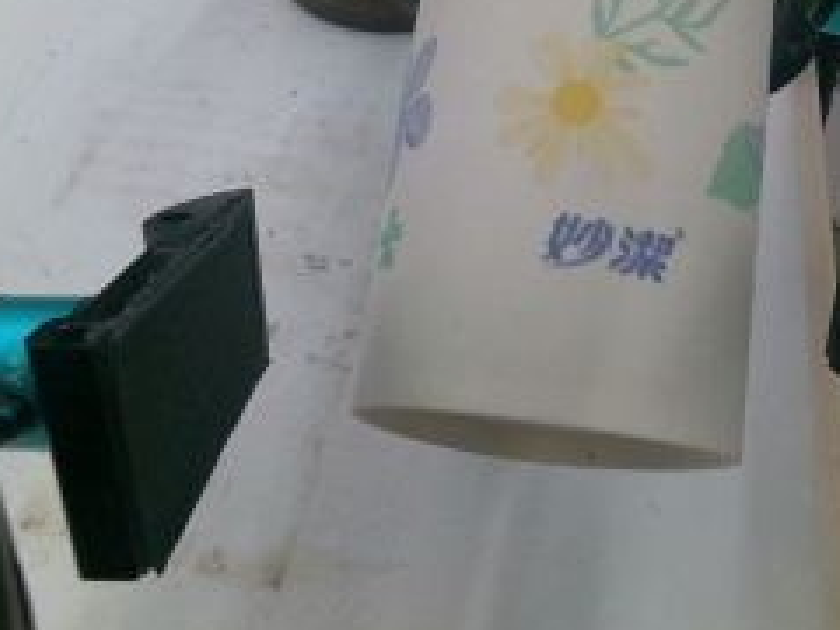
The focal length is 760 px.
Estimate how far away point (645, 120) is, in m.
0.096
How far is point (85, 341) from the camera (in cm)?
6.8
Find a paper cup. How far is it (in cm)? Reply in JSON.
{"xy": [558, 306], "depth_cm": 9.1}
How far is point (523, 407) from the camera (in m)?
0.089
